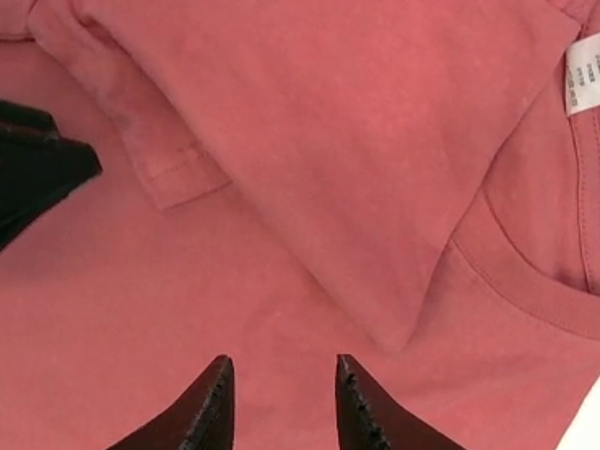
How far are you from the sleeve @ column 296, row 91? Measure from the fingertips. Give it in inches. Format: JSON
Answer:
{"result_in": 5.7}
